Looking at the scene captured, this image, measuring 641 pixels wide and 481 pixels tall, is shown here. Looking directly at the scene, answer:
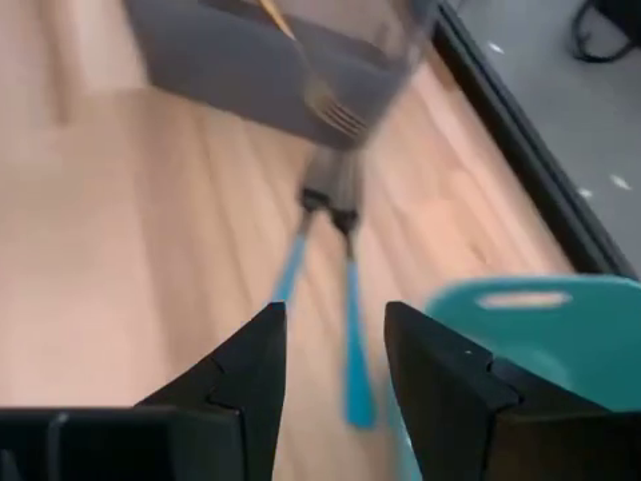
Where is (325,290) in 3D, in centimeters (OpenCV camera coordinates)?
(0.3, 3.1, 26.5)

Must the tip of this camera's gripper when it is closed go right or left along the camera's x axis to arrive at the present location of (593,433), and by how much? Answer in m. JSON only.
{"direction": "right", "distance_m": 0.022}

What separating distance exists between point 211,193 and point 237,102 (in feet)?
0.231

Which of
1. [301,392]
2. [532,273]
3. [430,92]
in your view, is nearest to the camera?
[301,392]

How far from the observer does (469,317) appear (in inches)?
8.32

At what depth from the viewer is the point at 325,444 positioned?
0.225 meters

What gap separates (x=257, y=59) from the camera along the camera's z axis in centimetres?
26.3

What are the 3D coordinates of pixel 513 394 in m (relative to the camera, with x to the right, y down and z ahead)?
(0.028, 0.022, 0.063)

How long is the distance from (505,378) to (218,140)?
270 millimetres

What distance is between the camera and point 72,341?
223 mm

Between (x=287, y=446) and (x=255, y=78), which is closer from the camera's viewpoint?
(x=287, y=446)

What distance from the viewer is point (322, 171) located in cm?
30.3

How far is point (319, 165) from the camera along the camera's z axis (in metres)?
0.306

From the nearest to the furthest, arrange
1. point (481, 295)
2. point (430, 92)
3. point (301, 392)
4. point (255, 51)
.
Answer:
point (481, 295)
point (301, 392)
point (255, 51)
point (430, 92)

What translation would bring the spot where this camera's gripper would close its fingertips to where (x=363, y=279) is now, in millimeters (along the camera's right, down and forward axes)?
(21, 6, 164)

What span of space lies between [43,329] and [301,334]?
0.457ft

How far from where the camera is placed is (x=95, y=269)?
0.243 meters

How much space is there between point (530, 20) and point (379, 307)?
206.2cm

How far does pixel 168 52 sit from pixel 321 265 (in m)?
0.172

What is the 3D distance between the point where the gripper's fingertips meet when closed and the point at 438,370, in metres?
0.035

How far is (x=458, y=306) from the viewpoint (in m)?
0.201

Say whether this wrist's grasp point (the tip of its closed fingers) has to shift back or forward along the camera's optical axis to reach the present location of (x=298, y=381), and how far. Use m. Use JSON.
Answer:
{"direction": "forward", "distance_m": 0.127}

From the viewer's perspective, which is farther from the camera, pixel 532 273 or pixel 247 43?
pixel 532 273

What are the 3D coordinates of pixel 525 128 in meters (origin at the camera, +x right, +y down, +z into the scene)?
(0.157, -0.086, 0.337)

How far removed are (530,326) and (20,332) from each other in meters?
0.271

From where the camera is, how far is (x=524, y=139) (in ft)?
1.095
